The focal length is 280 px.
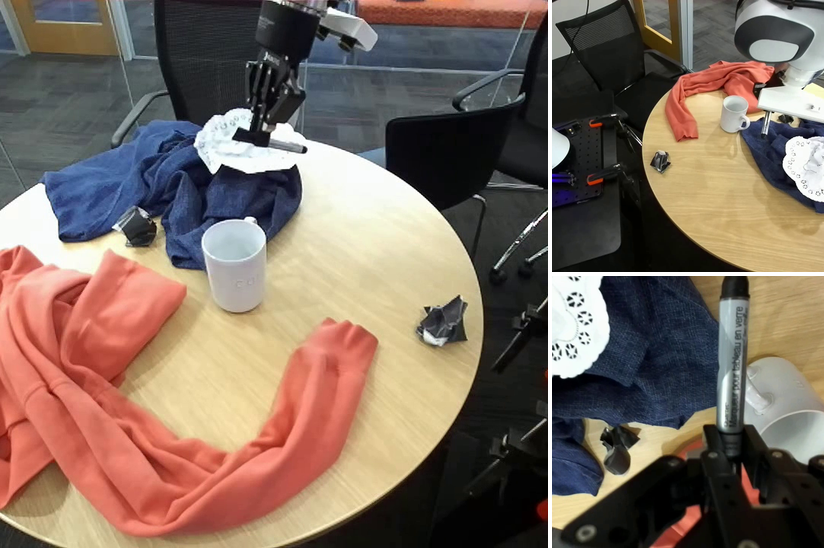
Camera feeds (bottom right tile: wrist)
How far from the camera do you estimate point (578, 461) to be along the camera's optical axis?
43.3cm

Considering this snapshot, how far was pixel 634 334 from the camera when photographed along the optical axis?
28.9 centimetres

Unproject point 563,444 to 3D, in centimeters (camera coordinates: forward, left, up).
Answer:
(40.3, 18.3, -4.8)

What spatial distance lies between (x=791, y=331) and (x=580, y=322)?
0.25 meters

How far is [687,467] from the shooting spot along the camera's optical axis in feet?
0.41

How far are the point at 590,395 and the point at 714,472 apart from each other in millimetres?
258

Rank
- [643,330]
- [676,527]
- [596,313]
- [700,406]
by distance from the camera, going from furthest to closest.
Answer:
[676,527]
[700,406]
[643,330]
[596,313]

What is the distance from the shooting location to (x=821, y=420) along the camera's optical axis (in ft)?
0.99

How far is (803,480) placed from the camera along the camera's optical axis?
102 mm

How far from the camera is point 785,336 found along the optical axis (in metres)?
0.35

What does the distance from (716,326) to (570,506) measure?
0.45 metres

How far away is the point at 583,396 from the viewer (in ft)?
1.07

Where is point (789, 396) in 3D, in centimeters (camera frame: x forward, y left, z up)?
(29.3, -10.6, 1.6)

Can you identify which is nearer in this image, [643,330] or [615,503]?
[615,503]

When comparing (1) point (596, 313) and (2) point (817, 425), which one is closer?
(1) point (596, 313)

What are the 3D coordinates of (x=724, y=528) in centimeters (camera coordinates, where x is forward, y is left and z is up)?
(7.6, -1.0, -3.2)

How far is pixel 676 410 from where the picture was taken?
378 mm

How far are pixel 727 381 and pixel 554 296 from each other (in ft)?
0.55

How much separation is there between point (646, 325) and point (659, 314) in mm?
21

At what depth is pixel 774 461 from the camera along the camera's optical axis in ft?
0.40

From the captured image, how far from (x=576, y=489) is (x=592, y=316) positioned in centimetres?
35.1

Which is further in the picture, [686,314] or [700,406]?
[700,406]

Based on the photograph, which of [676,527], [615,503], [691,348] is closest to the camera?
[615,503]
